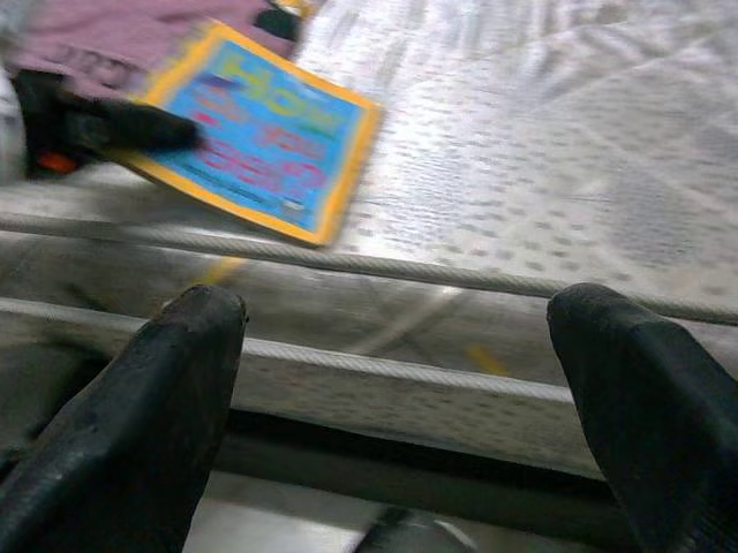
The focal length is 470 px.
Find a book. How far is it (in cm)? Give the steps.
Position in the image: (288, 135)
Endpoints: (148, 84), (356, 176)
Size in pixels = sqrt((356 - 148)^2 + (176 - 84)^2) = 227 px
Real size ≈ 17.3 cm
Distance = focal length * real size / size in pixels = 470 * 17.3 / 227 = 35.8 cm
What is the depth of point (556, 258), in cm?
31.0
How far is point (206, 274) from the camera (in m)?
0.325
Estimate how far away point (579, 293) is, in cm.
9.3
